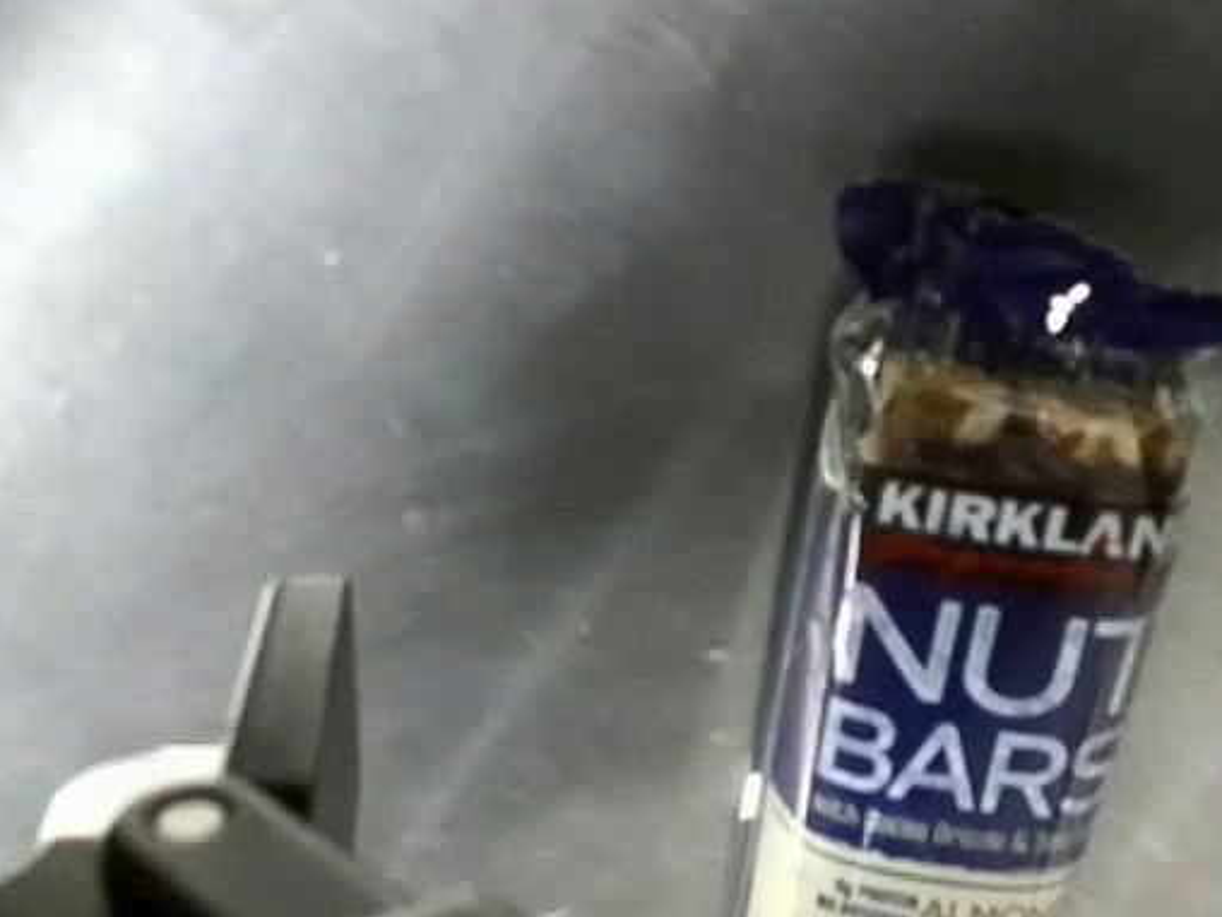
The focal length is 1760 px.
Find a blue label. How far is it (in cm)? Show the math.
Pixel: (965, 694)
Edge pixels: (815, 638), (1124, 710)
Apparent span = √((1124 − 815)² + (710 − 638)²) = 317 px
True span ≈ 3.1 cm
Depth = focal length × true span / apparent span = 1760 × 3.1 / 317 = 17.2 cm
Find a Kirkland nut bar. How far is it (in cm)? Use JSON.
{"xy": [1028, 369], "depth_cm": 16.1}
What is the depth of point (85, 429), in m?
0.189
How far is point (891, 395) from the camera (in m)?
0.163
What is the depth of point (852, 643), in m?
0.173
